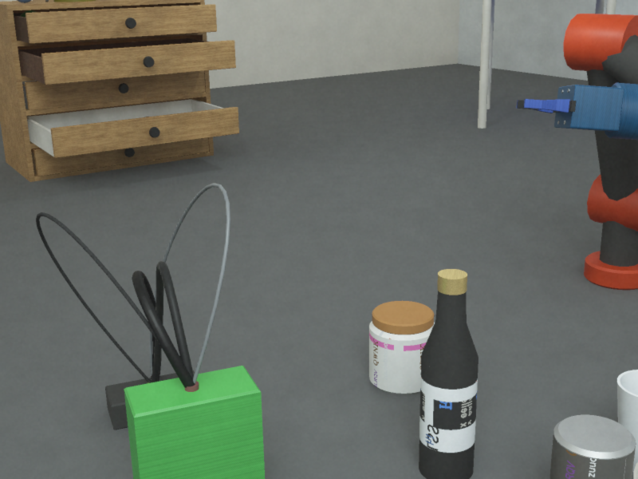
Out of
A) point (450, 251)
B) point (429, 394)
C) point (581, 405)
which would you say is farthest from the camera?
point (450, 251)

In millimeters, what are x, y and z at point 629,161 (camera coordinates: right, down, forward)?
(498, -125, 1327)

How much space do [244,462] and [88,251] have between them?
250 mm

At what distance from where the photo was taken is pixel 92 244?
5.532 ft

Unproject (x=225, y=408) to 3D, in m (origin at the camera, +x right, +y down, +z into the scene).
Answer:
(-0.087, 0.157, 0.768)

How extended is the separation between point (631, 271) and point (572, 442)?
2.305ft

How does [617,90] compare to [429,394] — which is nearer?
[429,394]

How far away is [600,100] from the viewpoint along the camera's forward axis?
1073 mm

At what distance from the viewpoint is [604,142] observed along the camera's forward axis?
1.319 meters

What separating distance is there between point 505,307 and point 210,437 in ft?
2.304

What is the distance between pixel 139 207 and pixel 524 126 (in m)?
1.432

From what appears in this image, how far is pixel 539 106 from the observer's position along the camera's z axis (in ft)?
3.588

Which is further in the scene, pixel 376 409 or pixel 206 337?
pixel 376 409

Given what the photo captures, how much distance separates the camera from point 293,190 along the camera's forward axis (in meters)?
2.060

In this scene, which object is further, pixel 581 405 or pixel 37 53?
pixel 37 53

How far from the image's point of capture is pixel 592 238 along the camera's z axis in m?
1.665

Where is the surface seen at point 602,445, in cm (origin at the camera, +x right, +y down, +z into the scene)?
(26.1, 18.9, 76.1)

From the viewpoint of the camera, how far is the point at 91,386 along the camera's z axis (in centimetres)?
111.5

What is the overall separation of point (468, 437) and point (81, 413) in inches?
19.29

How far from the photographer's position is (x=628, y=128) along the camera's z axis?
3.588 feet

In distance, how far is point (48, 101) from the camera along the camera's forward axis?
215.2cm

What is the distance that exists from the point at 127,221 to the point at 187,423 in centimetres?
113.9

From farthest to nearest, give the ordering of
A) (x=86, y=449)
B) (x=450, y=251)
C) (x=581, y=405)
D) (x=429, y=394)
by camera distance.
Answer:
(x=450, y=251) → (x=581, y=405) → (x=86, y=449) → (x=429, y=394)
